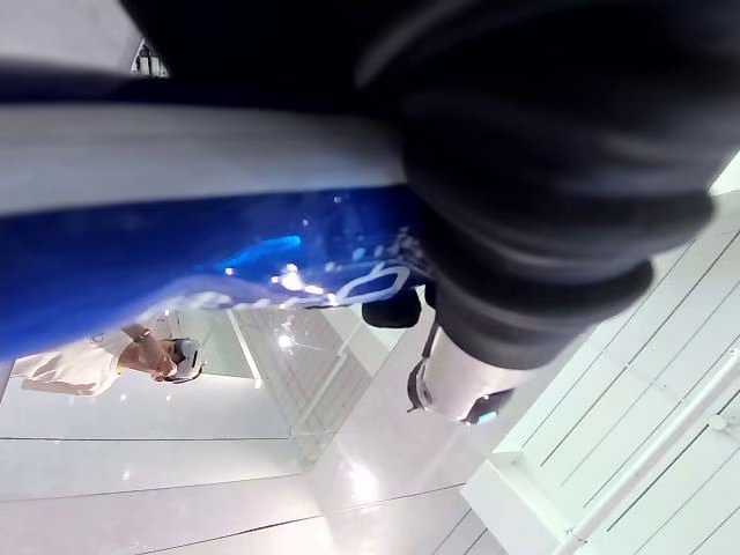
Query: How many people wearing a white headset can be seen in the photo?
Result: One person wearing a white headset can be seen.
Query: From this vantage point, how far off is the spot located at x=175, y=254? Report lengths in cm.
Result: 5.3 centimetres
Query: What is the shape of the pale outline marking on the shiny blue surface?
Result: A rounded oval loop
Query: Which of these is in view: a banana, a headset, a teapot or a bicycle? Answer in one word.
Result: Headset
